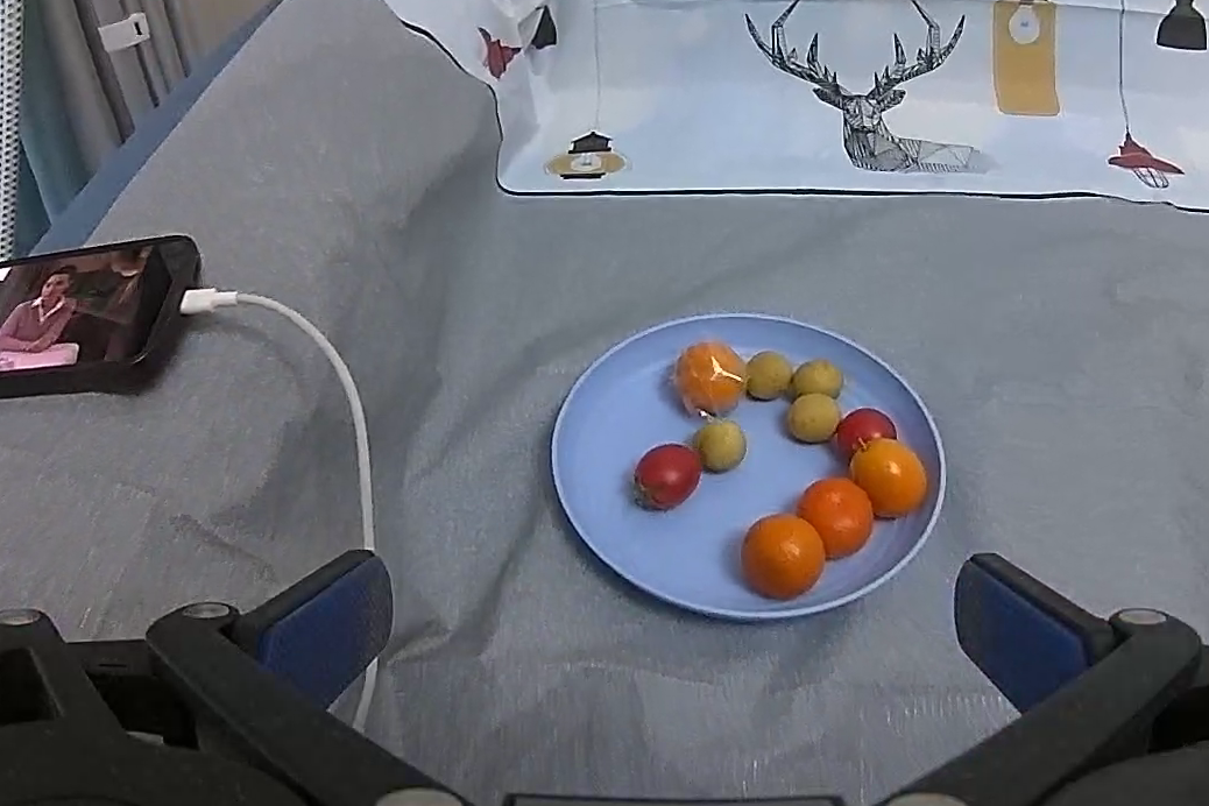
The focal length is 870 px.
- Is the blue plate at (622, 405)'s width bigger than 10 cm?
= Yes.
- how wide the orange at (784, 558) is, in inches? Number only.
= 1.5
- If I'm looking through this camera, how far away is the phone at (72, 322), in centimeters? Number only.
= 26.9
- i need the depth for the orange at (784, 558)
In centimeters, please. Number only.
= 36.7
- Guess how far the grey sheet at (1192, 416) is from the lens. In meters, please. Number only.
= 0.461
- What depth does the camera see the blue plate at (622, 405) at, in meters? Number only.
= 0.459
